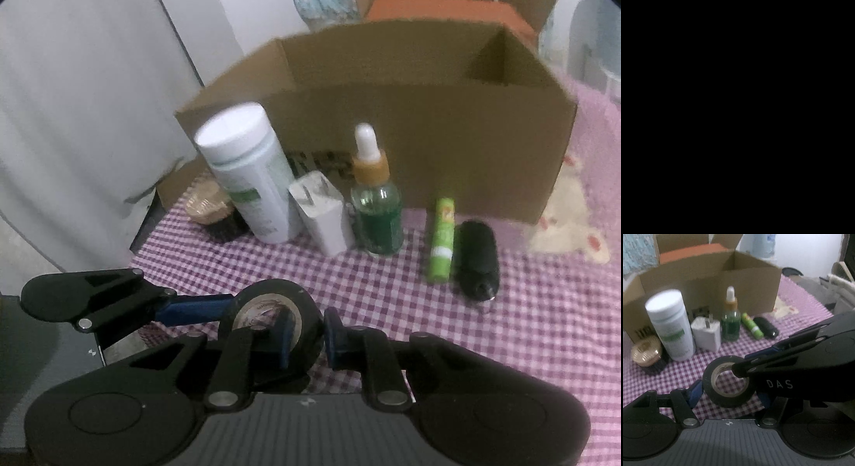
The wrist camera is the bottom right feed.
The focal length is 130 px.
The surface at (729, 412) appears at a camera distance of 16.1 cm.
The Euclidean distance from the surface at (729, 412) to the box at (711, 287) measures 18.0 cm.
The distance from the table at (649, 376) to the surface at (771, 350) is 19.0 cm.
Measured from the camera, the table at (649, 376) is 18.1 cm away.
